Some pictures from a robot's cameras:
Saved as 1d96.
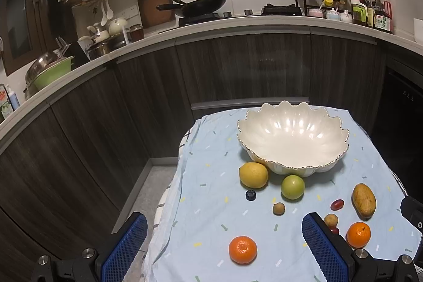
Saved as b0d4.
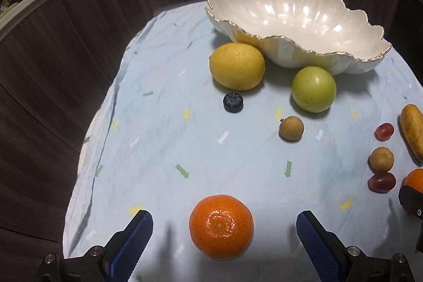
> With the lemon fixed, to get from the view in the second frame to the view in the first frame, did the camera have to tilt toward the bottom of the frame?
no
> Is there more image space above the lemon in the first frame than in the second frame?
yes
